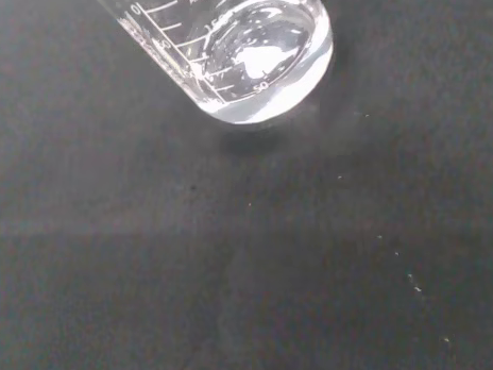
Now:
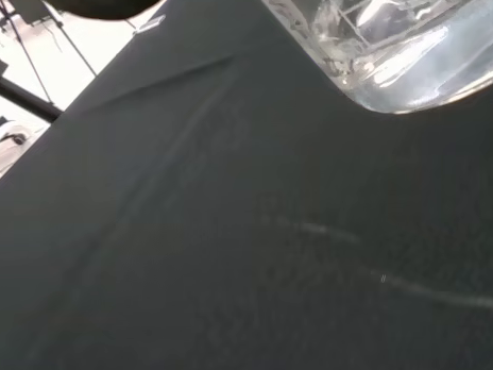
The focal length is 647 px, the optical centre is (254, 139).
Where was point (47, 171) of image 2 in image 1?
out of view
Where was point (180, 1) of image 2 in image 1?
out of view
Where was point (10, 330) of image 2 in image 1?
out of view
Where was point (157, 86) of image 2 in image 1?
out of view
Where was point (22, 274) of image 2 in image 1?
out of view
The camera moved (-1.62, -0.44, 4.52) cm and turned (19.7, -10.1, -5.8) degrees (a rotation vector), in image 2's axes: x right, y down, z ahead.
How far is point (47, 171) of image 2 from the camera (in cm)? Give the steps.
Match in image 1: out of view, so can't triangulate
Depth ≈ 55.4 cm
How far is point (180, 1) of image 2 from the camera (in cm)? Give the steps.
Match in image 1: out of view, so can't triangulate
Depth ≈ 79.4 cm
